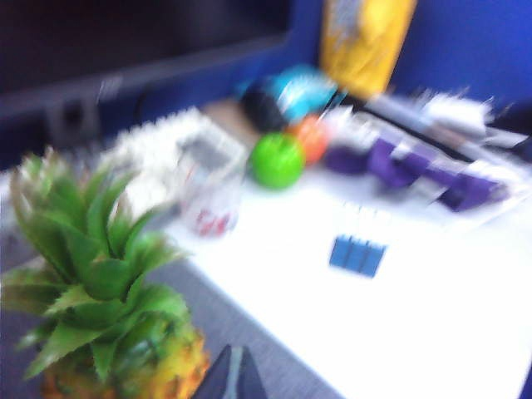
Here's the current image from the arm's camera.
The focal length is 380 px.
Q: How much further along its pointing direction must the tool tip go to reach the level of the apple located at <278, 155>? [cm] Just the number.
A: 41.9
Q: In which direction and by how much should the end effector translate sideways to align with the apple located at <278, 155>? [cm]
A: right 1.2
